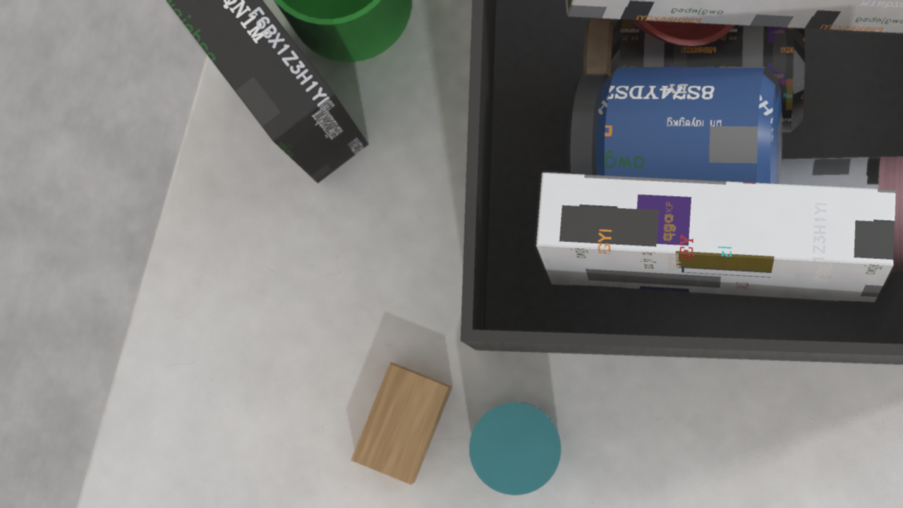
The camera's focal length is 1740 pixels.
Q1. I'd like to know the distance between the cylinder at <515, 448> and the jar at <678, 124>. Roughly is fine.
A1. 22 centimetres

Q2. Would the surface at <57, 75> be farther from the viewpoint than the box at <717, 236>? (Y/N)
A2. Y

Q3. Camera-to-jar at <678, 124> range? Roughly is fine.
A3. 86 centimetres

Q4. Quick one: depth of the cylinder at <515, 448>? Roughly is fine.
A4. 97 centimetres

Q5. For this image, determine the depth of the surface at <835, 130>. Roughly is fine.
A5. 104 centimetres

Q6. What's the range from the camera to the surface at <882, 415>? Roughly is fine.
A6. 103 centimetres

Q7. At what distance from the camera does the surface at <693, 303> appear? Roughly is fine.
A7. 104 centimetres

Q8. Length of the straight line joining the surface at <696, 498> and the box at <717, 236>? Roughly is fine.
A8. 28 centimetres

